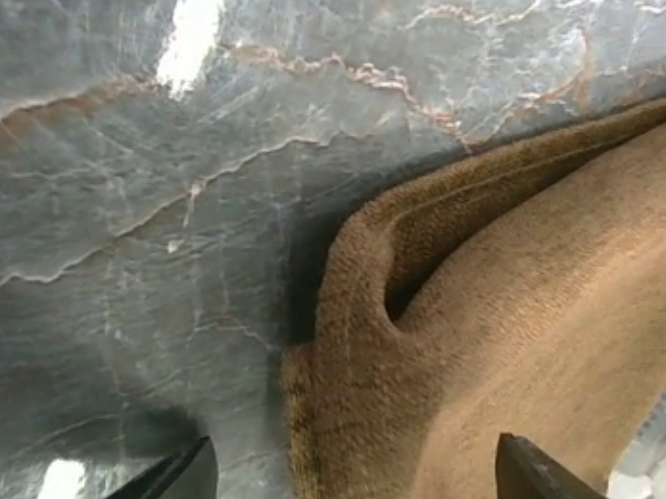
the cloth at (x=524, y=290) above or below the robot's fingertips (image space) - Above
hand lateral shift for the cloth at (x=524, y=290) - Right by 3.8 cm
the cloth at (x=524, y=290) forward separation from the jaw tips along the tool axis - 3.7 cm
